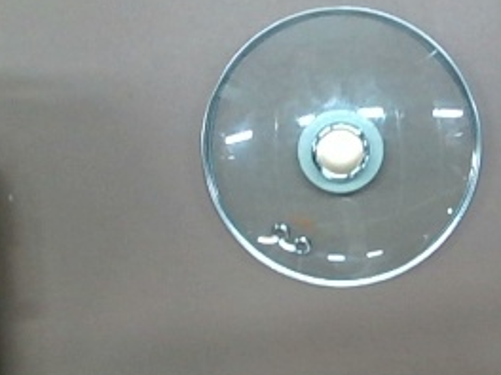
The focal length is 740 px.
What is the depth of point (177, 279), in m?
0.64
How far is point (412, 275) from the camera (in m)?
0.64
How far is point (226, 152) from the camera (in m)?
0.64
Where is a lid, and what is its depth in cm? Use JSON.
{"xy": [342, 141], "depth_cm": 58.6}
